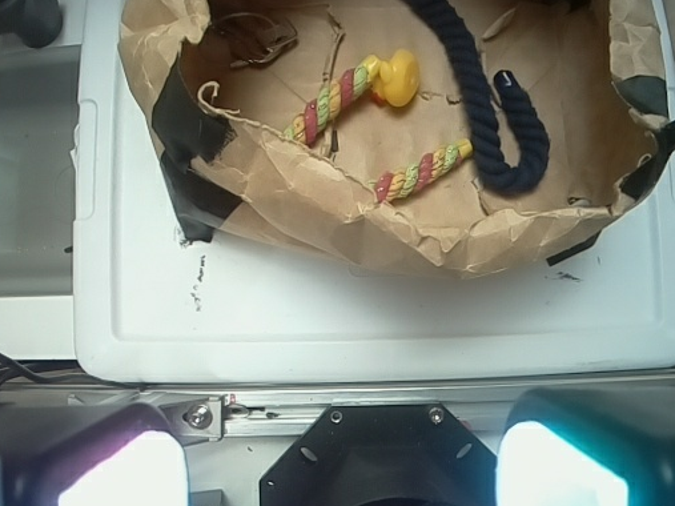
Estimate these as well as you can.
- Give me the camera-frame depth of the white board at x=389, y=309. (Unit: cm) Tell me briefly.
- Depth: 28 cm.
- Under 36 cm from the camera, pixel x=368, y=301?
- Yep.
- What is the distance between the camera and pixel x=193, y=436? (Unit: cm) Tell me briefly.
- Close to 27 cm.
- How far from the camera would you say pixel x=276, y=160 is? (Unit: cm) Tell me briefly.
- Looks like 17 cm.
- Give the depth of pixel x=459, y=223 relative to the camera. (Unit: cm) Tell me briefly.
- It's roughly 29 cm from the lens.
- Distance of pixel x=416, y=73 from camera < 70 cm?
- Yep.
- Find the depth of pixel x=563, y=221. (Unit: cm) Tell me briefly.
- I'd say 17 cm.
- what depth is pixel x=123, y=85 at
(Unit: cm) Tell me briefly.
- It's roughly 30 cm from the lens.
